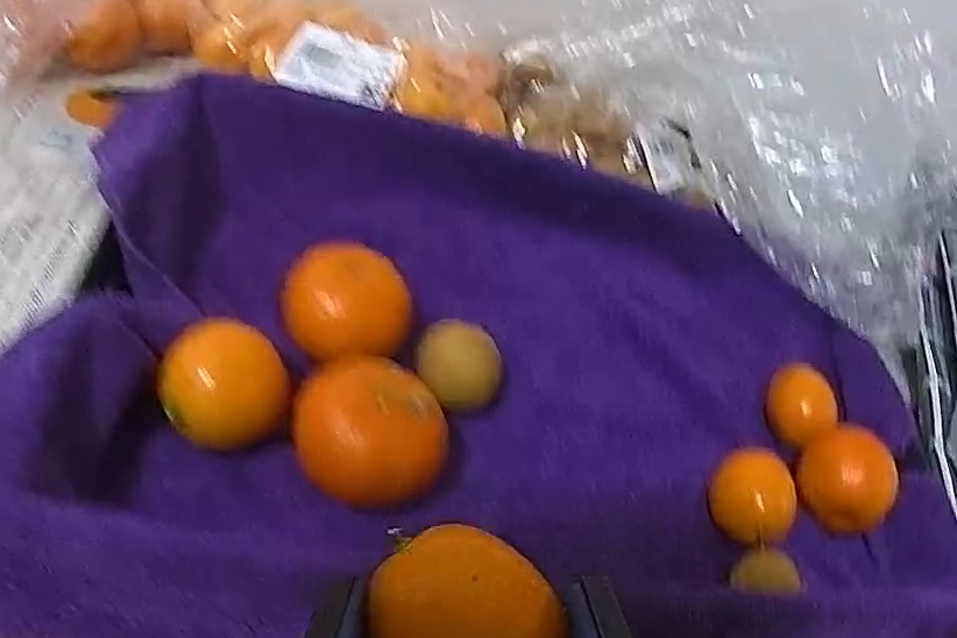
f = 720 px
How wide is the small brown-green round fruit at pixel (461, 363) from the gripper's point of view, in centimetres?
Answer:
Around 2.7 centimeters across.
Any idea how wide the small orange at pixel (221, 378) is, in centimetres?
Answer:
About 3.6 centimeters.
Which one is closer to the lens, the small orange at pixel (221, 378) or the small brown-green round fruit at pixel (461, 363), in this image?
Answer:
Looks like the small orange.
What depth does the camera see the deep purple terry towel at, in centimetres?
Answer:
Somewhere near 13.0 centimeters.
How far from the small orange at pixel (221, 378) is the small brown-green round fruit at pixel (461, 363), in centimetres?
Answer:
The distance is about 7.6 centimeters.
